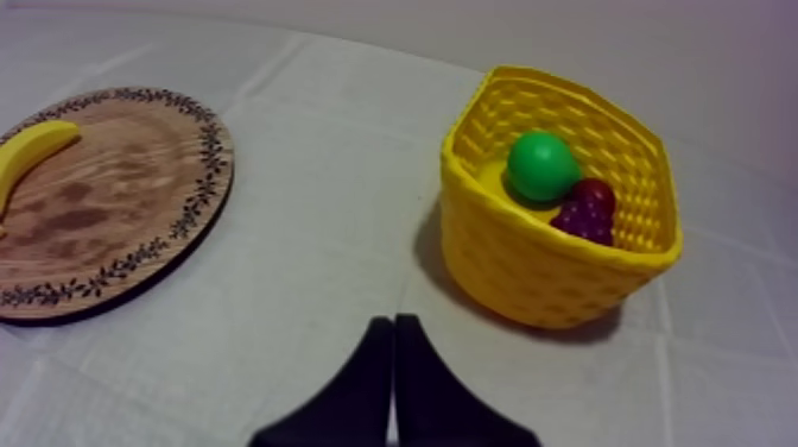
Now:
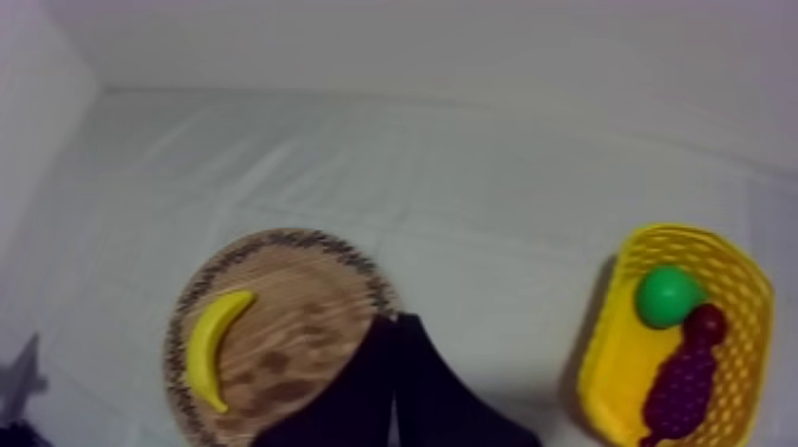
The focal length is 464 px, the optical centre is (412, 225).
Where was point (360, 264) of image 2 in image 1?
[199, 114]
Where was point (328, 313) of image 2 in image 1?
[150, 152]
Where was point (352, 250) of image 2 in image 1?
[195, 104]
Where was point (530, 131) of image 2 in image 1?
[396, 59]
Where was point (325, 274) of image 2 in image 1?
[160, 121]
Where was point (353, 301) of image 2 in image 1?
[180, 142]
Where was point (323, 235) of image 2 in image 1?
[170, 93]
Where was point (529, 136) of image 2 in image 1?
[394, 61]
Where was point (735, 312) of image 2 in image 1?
[622, 188]
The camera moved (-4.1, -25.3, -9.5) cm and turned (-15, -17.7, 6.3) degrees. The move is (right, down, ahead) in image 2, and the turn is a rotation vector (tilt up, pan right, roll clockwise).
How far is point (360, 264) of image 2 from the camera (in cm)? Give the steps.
In image 1: (199, 114)
Lens distortion: too large to triangulate
Estimated depth ≈ 52.4 cm
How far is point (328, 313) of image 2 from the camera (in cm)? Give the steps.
In image 1: (150, 152)
Lens distortion: too large to triangulate
Estimated depth ≈ 50.8 cm
